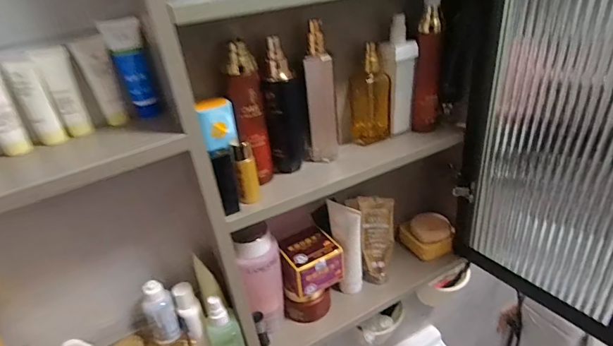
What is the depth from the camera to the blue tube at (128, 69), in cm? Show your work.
Edge pixels: (111, 19), (156, 116)
Real size across the view ≈ 10.9 cm
Apparent size = √((156 − 111)² + (116 − 19)²) = 107 px
Focal length ≈ 400 px
Depth = focal length × real size / apparent size = 400 × 10.9 / 107 = 40.7 cm
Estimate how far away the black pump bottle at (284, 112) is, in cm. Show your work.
Edge pixels: (274, 35), (291, 173)
Real size across the view ≈ 16.8 cm
Apparent size = √((291 − 274)² + (173 − 35)²) = 139 px
Depth = focal length × real size / apparent size = 400 × 16.8 / 139 = 48.3 cm
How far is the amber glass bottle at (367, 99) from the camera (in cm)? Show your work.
Edge pixels: (369, 42), (369, 144)
Real size across the view ≈ 14.1 cm
Apparent size = 144 − 42 = 102 px
Depth = focal length × real size / apparent size = 400 × 14.1 / 102 = 55.3 cm
